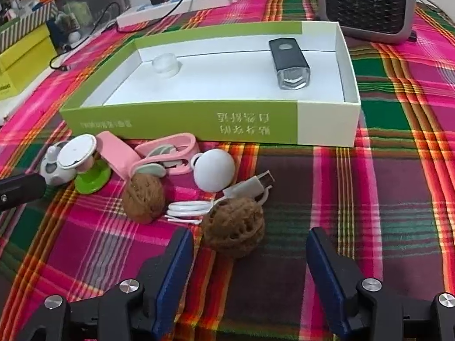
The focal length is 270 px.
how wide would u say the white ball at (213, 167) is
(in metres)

0.024 metres

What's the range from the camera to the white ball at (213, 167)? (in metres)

0.148 metres

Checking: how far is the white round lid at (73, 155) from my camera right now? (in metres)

0.156 metres

